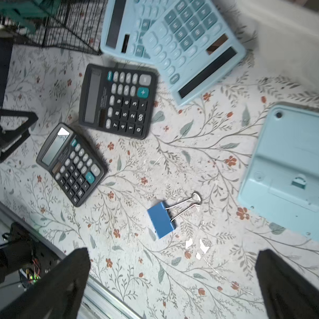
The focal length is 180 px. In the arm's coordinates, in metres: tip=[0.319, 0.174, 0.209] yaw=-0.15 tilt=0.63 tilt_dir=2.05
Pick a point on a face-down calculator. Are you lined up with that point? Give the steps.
Face-down calculator: at (308, 171)
Going straight down, the gripper lands at: (226, 195)
Error right in the image ≈ 0.103 m
Error up in the image ≈ 0.039 m
Image right, in the arm's axes = (cos(yaw), sin(yaw)) = (cos(-0.15), sin(-0.15)) = (0.989, -0.149)
Image up, in the arm's axes = (-sin(yaw), cos(yaw)) = (0.149, 0.989)
Move = error right × image right + error up × image up = 0.103 × (0.989, -0.149) + 0.039 × (0.149, 0.989) = (0.108, 0.023) m
New position = tip + move = (0.319, 0.174) + (0.108, 0.023) = (0.427, 0.197) m
Distance to move = √(0.108² + 0.023²) = 0.110 m
Lined up (within 0.02 m)? 0.110 ≥ 0.02, so no
